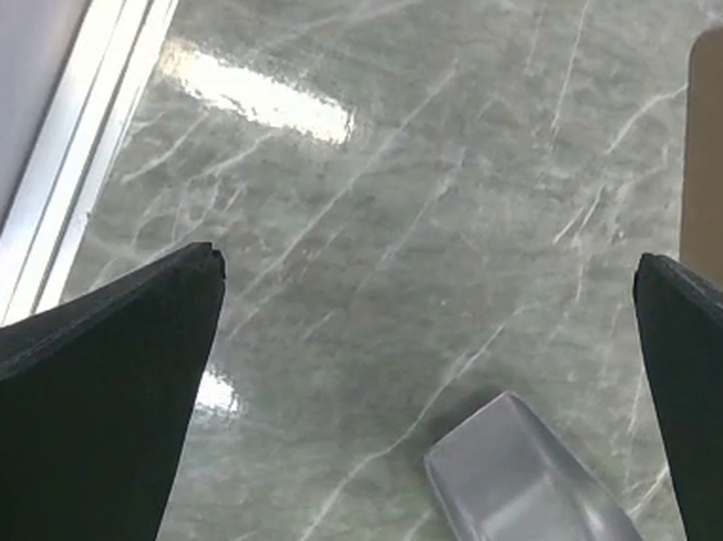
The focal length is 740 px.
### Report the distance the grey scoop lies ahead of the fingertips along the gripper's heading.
22 mm

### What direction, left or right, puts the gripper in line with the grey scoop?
right

